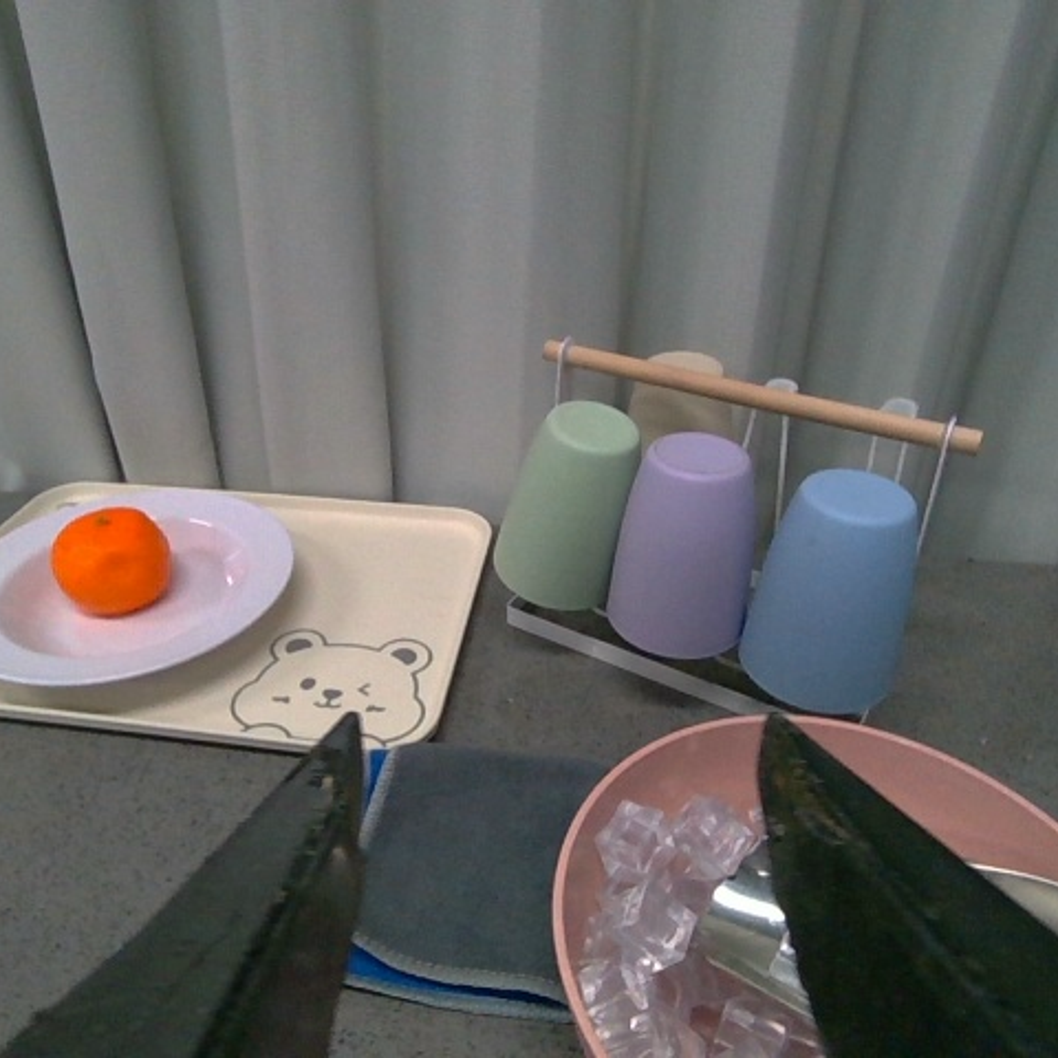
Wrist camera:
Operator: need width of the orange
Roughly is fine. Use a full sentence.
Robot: Edge to edge, the orange spans 75 mm.
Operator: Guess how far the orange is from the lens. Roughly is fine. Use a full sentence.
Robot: The orange appears at a camera distance of 573 mm.
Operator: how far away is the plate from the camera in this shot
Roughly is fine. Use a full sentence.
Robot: In camera coordinates, the plate has a depth of 642 mm.
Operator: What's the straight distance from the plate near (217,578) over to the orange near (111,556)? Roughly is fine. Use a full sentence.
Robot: As the crow flies, the plate to the orange is 87 mm.
